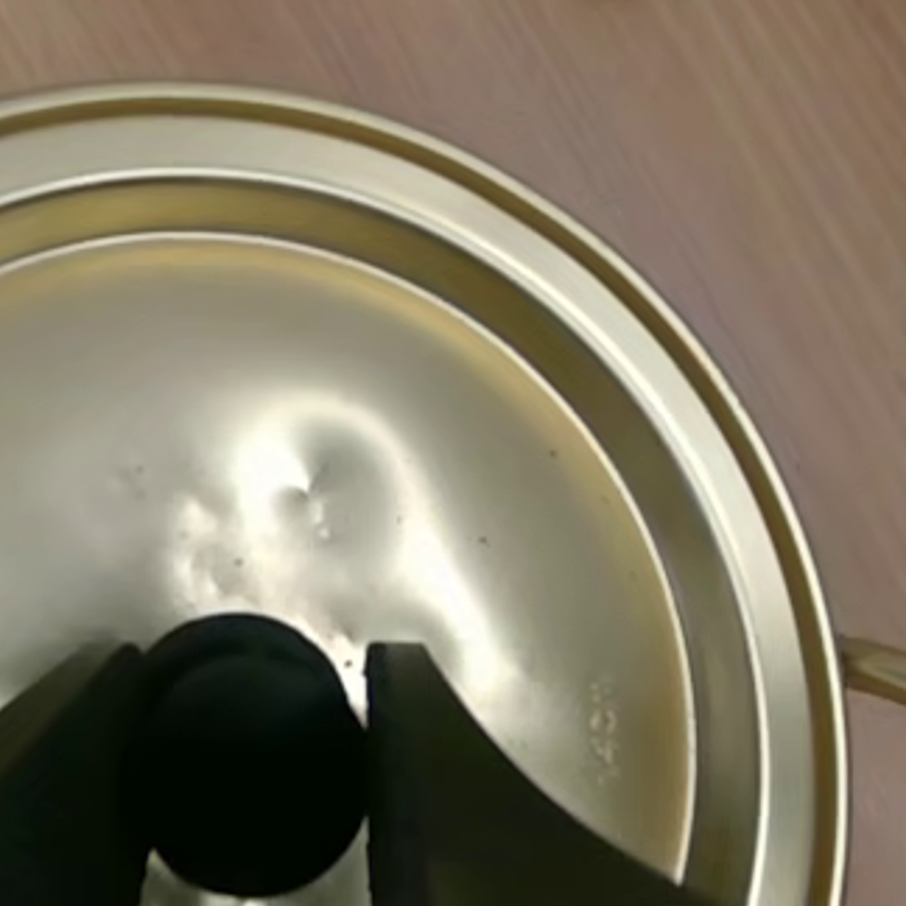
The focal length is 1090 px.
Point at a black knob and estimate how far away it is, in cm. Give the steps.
Location: (255, 745)
Opposite edges: (250, 613), (250, 896)
Apparent size = 896 - 613 = 283 px
Physical size ≈ 3.0 cm
Depth = focal length * physical size / apparent size = 1090 * 3.0 / 283 = 11.6 cm
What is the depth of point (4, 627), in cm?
13.8
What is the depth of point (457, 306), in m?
0.150
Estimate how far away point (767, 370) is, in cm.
24.8
